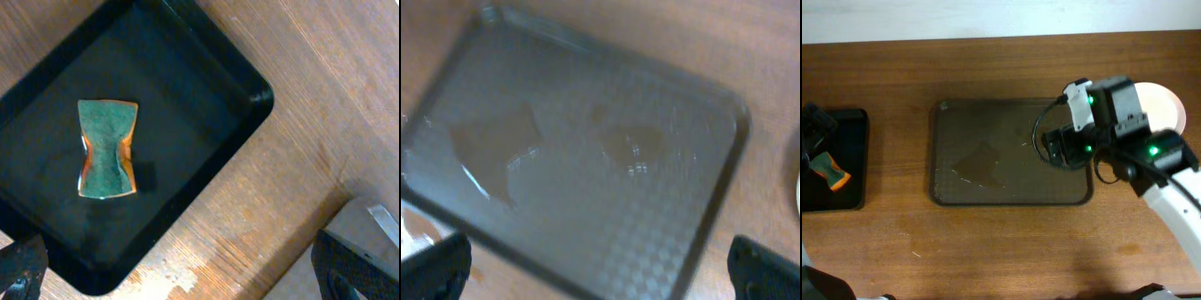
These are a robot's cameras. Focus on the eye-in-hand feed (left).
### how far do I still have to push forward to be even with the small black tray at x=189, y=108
That'd be 22.2 centimetres.

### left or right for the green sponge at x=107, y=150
From what I can see, left.

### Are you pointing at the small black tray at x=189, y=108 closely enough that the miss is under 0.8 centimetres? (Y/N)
N

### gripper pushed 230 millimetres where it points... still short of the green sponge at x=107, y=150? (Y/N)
N

